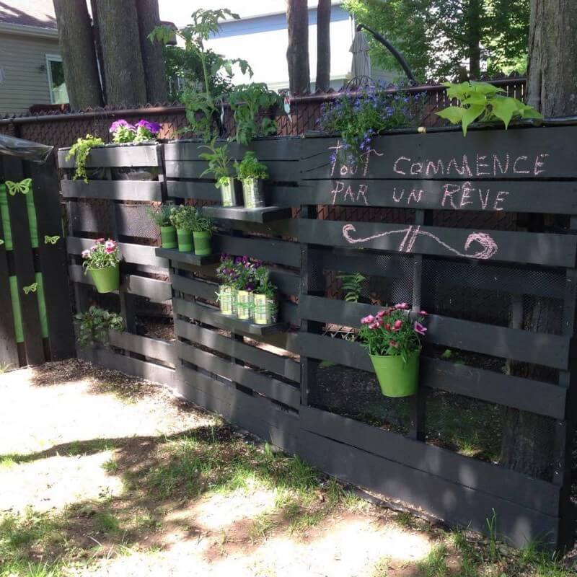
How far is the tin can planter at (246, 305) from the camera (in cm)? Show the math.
Edge pixels: (245, 290), (244, 320)
Physical size ≈ 18.4 cm
Size in the image = √((245 - 244)² + (320 - 290)²) = 30 px
Focal length ≈ 620 px
Distance from the camera = focal length · physical size / size in the image = 620 · 18.4 / 30 = 380.3 cm
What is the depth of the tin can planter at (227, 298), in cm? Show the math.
Edge pixels: (227, 285), (227, 315)
Physical size ≈ 19.4 cm
Size in the image = 315 - 285 = 30 px
Distance from the camera = focal length · physical size / size in the image = 620 · 19.4 / 30 = 400.9 cm
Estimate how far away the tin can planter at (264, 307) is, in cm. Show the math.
Edge pixels: (263, 294), (263, 325)
Physical size ≈ 19.0 cm
Size in the image = 325 - 294 = 31 px
Distance from the camera = focal length · physical size / size in the image = 620 · 19.0 / 31 = 380.0 cm
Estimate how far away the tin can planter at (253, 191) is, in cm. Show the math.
Edge pixels: (253, 178), (253, 208)
Physical size ≈ 18.7 cm
Size in the image = 208 - 178 = 30 px
Distance from the camera = focal length · physical size / size in the image = 620 · 18.7 / 30 = 386.5 cm
